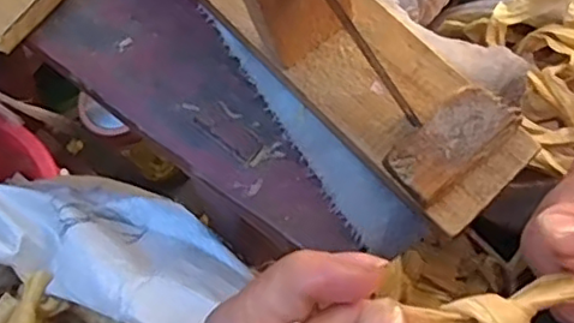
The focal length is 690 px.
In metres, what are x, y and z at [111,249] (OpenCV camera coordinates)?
(-0.090, 0.044, 0.362)

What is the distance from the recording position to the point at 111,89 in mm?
353

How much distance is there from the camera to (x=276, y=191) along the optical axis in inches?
12.97

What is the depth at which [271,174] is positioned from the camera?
13.08 inches

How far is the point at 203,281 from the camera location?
356mm

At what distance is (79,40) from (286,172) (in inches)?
5.26

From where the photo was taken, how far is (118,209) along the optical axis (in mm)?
407

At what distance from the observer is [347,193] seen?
1.061 feet

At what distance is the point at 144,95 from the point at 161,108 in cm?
1.2

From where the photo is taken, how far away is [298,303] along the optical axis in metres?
0.194

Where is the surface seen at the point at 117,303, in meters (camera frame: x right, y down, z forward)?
(-0.082, 0.067, 0.345)

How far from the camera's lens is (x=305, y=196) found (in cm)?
32.7

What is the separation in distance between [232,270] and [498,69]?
0.175 metres

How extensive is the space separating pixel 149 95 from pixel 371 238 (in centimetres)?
13.3

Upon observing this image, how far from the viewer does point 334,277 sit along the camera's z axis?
19.1 centimetres

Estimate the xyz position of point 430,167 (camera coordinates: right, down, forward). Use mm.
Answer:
(61, 2, 291)
